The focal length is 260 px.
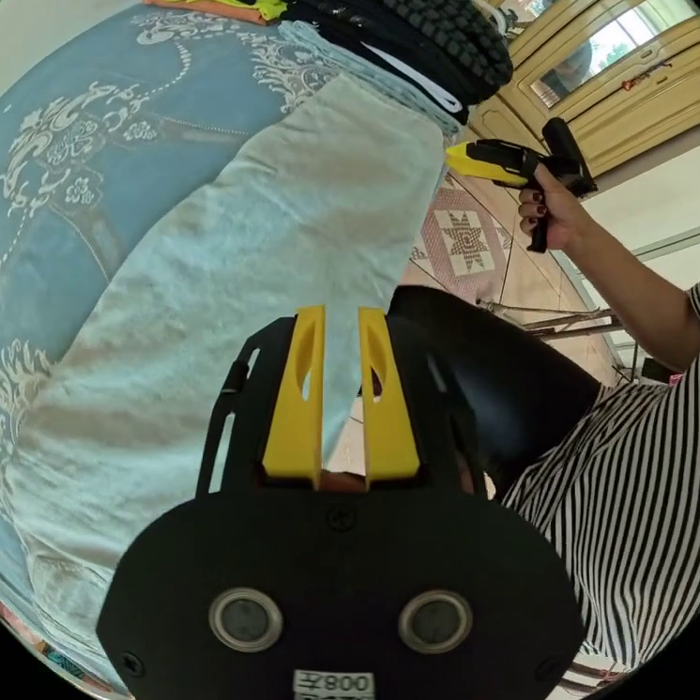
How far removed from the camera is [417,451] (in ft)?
0.23

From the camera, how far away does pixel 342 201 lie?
14.82 inches

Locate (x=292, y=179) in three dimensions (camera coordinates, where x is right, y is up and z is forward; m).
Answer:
(-0.089, 0.259, 0.345)

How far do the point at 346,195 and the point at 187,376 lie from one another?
360 millimetres

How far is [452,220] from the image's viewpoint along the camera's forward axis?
57.69 inches

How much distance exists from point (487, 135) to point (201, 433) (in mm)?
2497

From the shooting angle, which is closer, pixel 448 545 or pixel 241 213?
pixel 448 545

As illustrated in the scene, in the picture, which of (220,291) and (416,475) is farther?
(220,291)

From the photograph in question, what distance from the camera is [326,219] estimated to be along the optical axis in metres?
0.36

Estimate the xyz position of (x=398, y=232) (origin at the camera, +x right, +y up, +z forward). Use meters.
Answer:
(0.083, 0.197, 0.411)

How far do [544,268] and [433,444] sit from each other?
268.0cm

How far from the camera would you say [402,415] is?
0.08 meters

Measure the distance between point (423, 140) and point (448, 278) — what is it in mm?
983

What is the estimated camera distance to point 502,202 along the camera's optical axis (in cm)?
181.2

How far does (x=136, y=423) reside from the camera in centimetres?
25.7

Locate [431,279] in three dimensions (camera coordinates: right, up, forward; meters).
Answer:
(0.431, 0.366, 1.318)

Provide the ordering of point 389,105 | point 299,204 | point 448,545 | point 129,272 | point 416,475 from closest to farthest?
1. point 448,545
2. point 416,475
3. point 129,272
4. point 299,204
5. point 389,105

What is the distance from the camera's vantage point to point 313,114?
38.3cm

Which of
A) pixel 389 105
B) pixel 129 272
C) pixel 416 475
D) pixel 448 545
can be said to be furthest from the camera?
pixel 389 105

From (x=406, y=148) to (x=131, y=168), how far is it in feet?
1.76

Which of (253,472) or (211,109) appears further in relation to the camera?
(211,109)

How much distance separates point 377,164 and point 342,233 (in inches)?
7.90

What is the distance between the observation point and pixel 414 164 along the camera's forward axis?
45.6 cm
